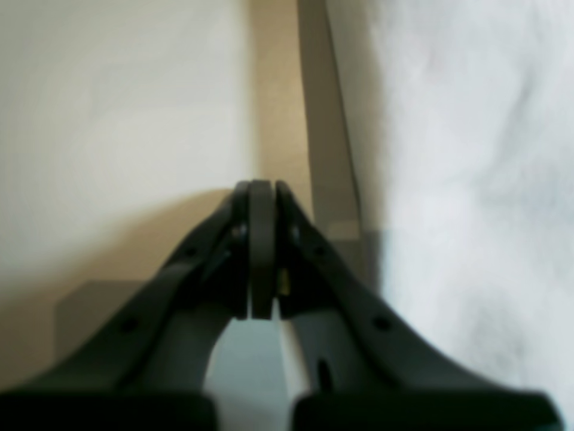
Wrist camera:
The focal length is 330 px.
Input: What depth would a depth sensor at the camera report for point column 319, row 84 (millimetres)? Leave out the unit.
Output: 136
Input: depth of point column 52, row 316
Measure in millimetres. Leave out the unit.
Output: 137
Input: How much farther off is point column 50, row 183 than point column 229, row 217 (millimetres)? Leave out the unit.
Output: 31
Input: Tell me the distance between the camera and point column 282, row 109. Measure in millimetres. Leave out the unit.
Output: 135
Input: What depth would a depth sensor at the camera report for point column 182, row 85 (millimetres)? Leave out the unit.
Output: 131
